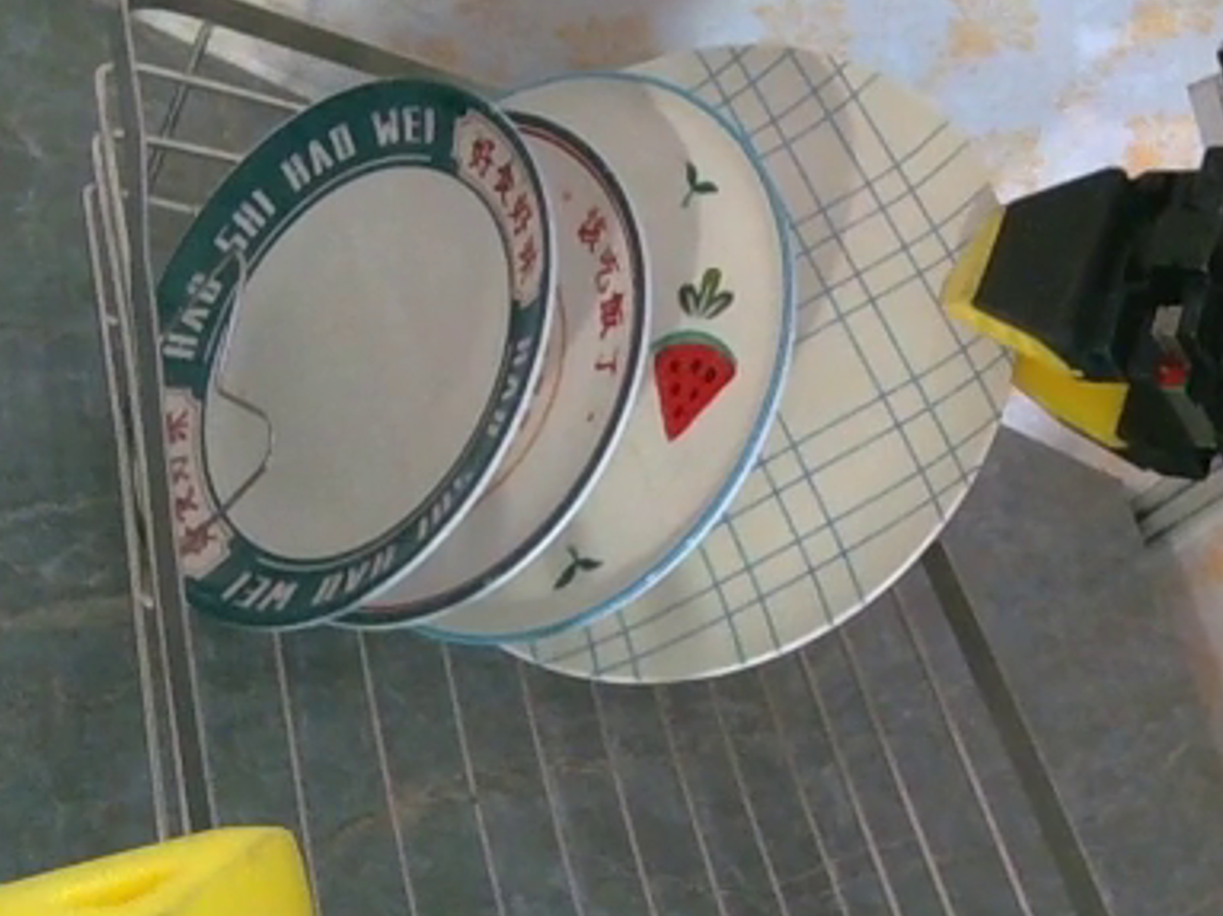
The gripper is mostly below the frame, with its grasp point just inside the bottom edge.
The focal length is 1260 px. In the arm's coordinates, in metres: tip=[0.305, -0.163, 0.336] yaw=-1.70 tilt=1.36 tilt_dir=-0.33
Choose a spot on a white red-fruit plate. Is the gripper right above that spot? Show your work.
White red-fruit plate: at (678, 343)
Where the gripper would land: below the picture
Offset right in the picture: about 0.078 m
Offset up in the picture: about 0.280 m
Picture right, in the arm's axes = (cos(yaw), sin(yaw)) = (cos(-1.70), sin(-1.70)) = (-0.129, -0.992)
Picture up, in the arm's axes = (-sin(yaw), cos(yaw)) = (0.992, -0.129)
Move = offset right * picture right + offset up * picture up = 0.078 * (-0.129, -0.992) + 0.280 * (0.992, -0.129) = (0.268, -0.113) m
Goal = tip + move = (0.305, -0.163) + (0.268, -0.113) = (0.573, -0.276) m
Length of the move = sqrt(0.268^2 + (-0.113)^2) = 0.291 m
Lined up (within 0.02 m)? 0.291 >= 0.02, so no
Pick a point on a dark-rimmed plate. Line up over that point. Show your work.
Dark-rimmed plate: at (343, 359)
Where the gripper would land: below the picture
Offset right in the picture: about -0.007 m
Offset up in the picture: about 0.261 m
Picture right, in the arm's axes = (cos(yaw), sin(yaw)) = (cos(-1.70), sin(-1.70)) = (-0.129, -0.992)
Picture up, in the arm's axes = (-sin(yaw), cos(yaw)) = (0.992, -0.129)
Move = offset right * picture right + offset up * picture up = -0.007 * (-0.129, -0.992) + 0.261 * (0.992, -0.129) = (0.260, -0.027) m
Goal = tip + move = (0.305, -0.163) + (0.260, -0.027) = (0.565, -0.190) m
Length of the move = sqrt(0.260^2 + (-0.027)^2) = 0.261 m
Lined up before the move (within 0.02 m)? 0.261 >= 0.02, so no
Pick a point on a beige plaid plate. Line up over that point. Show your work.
Beige plaid plate: at (822, 454)
Where the gripper would land: below the picture
Offset right in the picture: about 0.141 m
Offset up in the picture: about 0.268 m
Picture right, in the arm's axes = (cos(yaw), sin(yaw)) = (cos(-1.70), sin(-1.70)) = (-0.129, -0.992)
Picture up, in the arm's axes = (-sin(yaw), cos(yaw)) = (0.992, -0.129)
Move = offset right * picture right + offset up * picture up = 0.141 * (-0.129, -0.992) + 0.268 * (0.992, -0.129) = (0.248, -0.174) m
Goal = tip + move = (0.305, -0.163) + (0.248, -0.174) = (0.553, -0.337) m
Length of the move = sqrt(0.248^2 + (-0.174)^2) = 0.303 m
Lined up before the move (within 0.02 m)? 0.303 >= 0.02, so no
